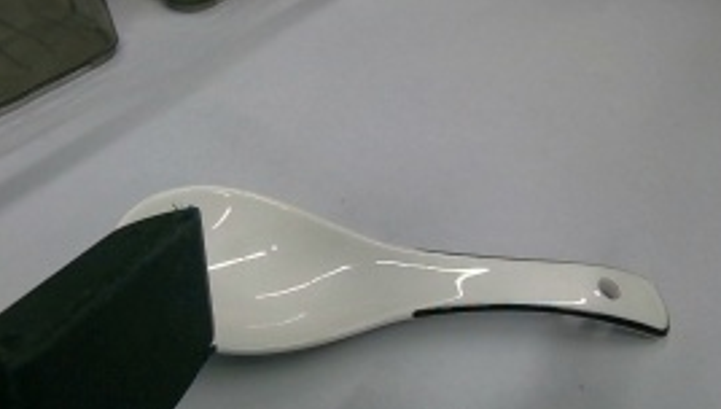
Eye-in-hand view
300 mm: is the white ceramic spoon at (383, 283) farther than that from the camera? no
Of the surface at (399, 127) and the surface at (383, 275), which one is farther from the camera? the surface at (399, 127)
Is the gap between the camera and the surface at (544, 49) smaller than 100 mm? no
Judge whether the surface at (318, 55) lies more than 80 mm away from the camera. yes
